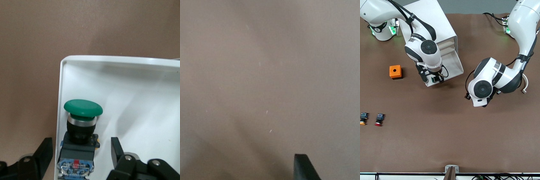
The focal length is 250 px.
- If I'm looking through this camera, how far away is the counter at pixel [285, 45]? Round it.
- 10 inches
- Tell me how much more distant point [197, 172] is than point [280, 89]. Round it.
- 3 inches
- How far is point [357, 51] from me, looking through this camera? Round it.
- 10 inches
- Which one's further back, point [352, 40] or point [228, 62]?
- point [228, 62]
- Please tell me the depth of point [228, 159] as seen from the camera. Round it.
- 13 inches
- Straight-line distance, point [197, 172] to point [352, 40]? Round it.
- 11 inches
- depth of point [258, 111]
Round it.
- 12 inches
